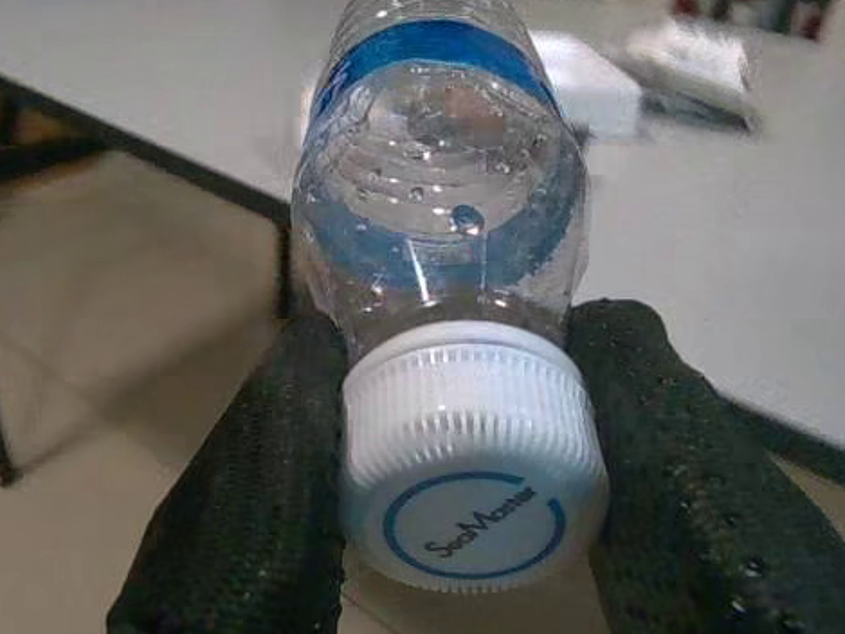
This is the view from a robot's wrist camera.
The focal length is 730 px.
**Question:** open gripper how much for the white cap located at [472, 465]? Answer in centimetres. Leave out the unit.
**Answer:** 2.5

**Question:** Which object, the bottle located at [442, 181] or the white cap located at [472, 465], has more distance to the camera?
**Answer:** bottle

